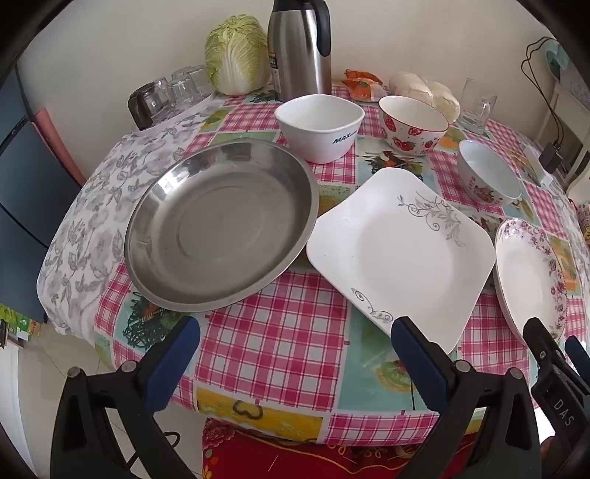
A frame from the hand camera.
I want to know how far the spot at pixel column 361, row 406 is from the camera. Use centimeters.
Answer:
15.0
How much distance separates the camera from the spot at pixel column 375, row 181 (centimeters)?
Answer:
23.4
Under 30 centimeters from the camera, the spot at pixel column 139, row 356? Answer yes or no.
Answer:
Yes
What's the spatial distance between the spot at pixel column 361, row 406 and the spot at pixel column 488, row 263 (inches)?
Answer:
7.4
